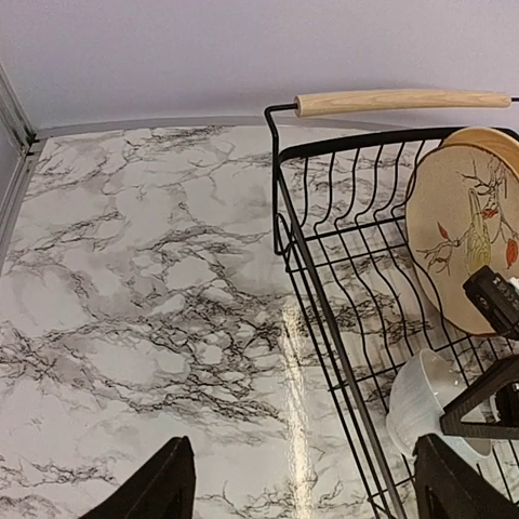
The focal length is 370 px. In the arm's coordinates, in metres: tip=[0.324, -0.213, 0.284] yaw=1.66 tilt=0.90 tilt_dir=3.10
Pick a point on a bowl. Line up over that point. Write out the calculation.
Bowl: pixel (425, 386)
Spot straight below the gripper: (261, 445)
Gap right in the picture ≈ 0.120 m
Gap up in the picture ≈ 0.041 m
Picture right, in the arm's axes = (cos(yaw), sin(yaw)) = (cos(1.66), sin(1.66)) = (-0.089, 0.996)
Picture up, in the arm's axes = (-sin(yaw), cos(yaw)) = (-0.996, -0.089)
Move = gap right × picture right + gap up × picture up = 0.120 × (-0.089, 0.996) + 0.041 × (-0.996, -0.089) = (-0.052, 0.116) m
Target = tip + move = (0.324, -0.213) + (-0.052, 0.116) = (0.272, -0.097) m
Length of the move = √((-0.052)² + 0.116²) = 0.127 m
Already lined up (within 0.02 m)? 0.127 ≥ 0.02, so no
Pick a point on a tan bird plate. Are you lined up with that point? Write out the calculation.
Tan bird plate: pixel (470, 222)
Spot straight below the gripper: (261, 445)
Gap right in the picture ≈ 0.192 m
Gap up in the picture ≈ 0.195 m
Picture right, in the arm's axes = (cos(yaw), sin(yaw)) = (cos(1.66), sin(1.66)) = (-0.089, 0.996)
Picture up, in the arm's axes = (-sin(yaw), cos(yaw)) = (-0.996, -0.089)
Move = gap right × picture right + gap up × picture up = 0.192 × (-0.089, 0.996) + 0.195 × (-0.996, -0.089) = (-0.211, 0.174) m
Target = tip + move = (0.324, -0.213) + (-0.211, 0.174) = (0.113, -0.039) m
Length of the move = √((-0.211)² + 0.174²) = 0.273 m
Lined up (within 0.02 m)? 0.273 ≥ 0.02, so no
